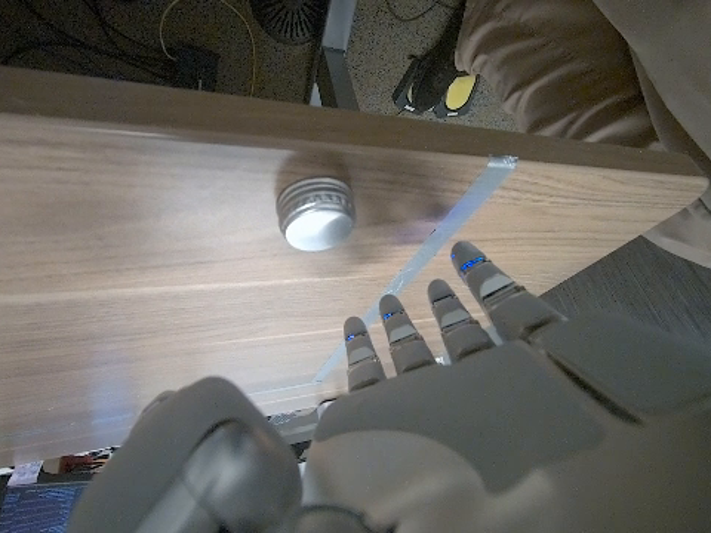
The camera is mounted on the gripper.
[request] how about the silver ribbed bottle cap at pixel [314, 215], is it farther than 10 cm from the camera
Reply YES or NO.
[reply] YES.
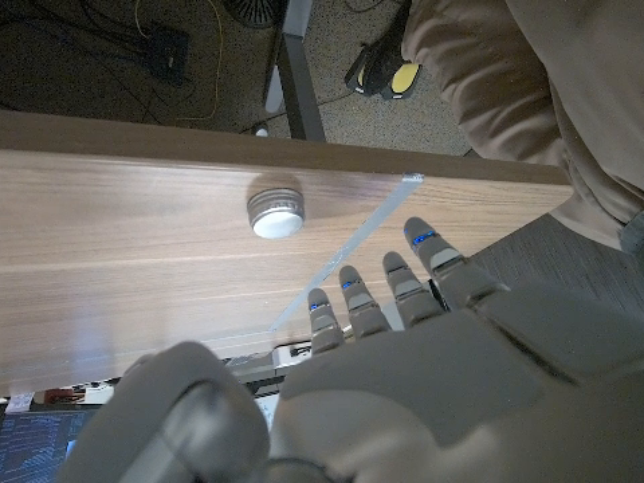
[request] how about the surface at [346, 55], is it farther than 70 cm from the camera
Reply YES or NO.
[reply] YES.
